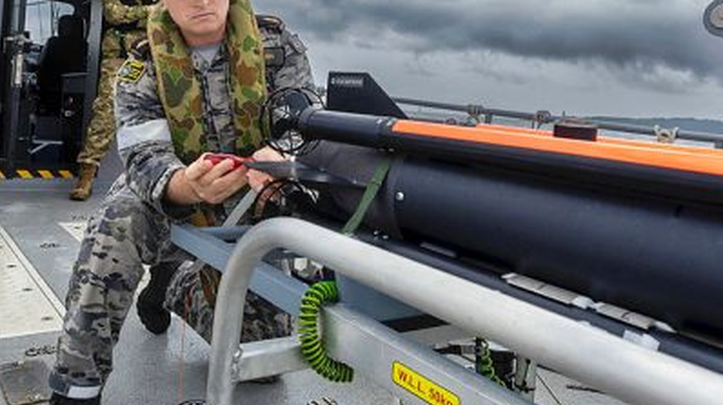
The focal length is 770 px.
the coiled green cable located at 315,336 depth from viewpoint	1.24 m.
